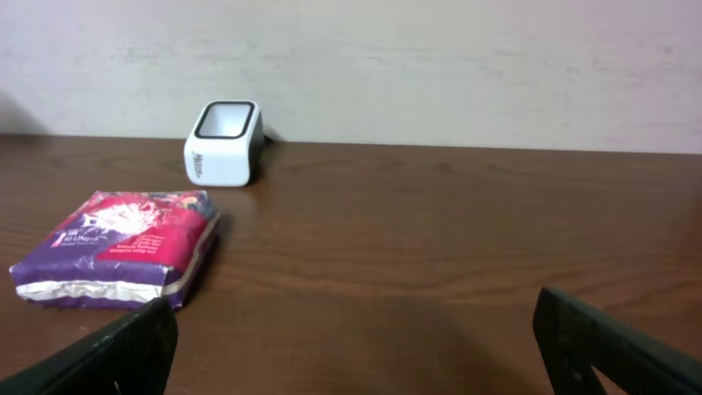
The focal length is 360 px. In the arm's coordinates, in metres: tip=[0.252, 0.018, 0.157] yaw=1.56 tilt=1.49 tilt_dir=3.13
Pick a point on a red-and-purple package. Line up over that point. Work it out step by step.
Red-and-purple package: pixel (117, 258)
Where the gripper would land: below the picture
Offset right in the picture ≈ -0.188 m
Offset up in the picture ≈ 0.156 m
Picture right, in the arm's axes = (cos(yaw), sin(yaw)) = (cos(1.56), sin(1.56)) = (0.011, 1.000)
Picture up, in the arm's axes = (-sin(yaw), cos(yaw)) = (-1.000, 0.011)
Move = offset right * picture right + offset up * picture up = -0.188 * (0.011, 1.000) + 0.156 * (-1.000, 0.011) = (-0.158, -0.186) m
Target = tip + move = (0.252, 0.018) + (-0.158, -0.186) = (0.094, -0.168) m
Distance to move = sqrt((-0.158)^2 + (-0.186)^2) = 0.244 m
Lined up before moving (within 0.02 m)? 0.244 >= 0.02, so no
